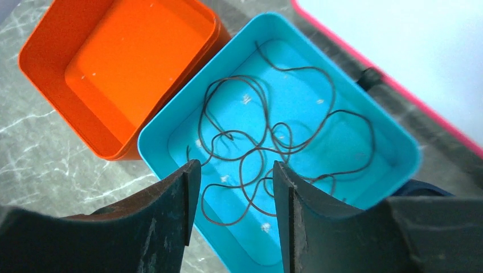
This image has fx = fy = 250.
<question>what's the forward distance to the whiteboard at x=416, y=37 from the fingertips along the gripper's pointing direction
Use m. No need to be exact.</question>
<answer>Around 0.10 meters to go.</answer>
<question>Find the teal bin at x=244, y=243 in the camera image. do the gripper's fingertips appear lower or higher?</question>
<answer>The gripper's fingertips are higher in the camera image.</answer>
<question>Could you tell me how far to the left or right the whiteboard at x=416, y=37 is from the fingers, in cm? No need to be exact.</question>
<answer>Roughly 14 centimeters to the right.</answer>
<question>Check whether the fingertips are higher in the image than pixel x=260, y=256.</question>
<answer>Yes.</answer>
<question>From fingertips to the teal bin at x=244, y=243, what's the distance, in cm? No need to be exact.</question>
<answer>15 centimeters from the fingertips.</answer>
